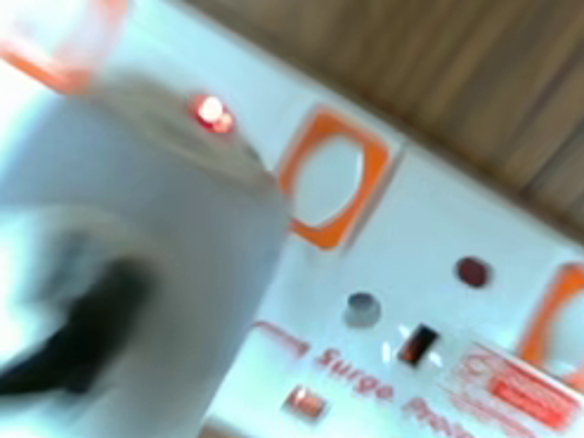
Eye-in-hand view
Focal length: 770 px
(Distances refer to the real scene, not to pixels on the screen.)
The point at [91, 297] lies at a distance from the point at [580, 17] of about 0.105m.
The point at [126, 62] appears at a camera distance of 0.131m.
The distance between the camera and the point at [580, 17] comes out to 0.148m.
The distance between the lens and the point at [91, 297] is 0.104m.
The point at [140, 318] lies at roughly 0.105m from the camera.
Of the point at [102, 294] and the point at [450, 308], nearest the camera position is the point at [102, 294].
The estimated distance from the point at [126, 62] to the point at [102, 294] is 0.046m.
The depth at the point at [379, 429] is 0.147m.
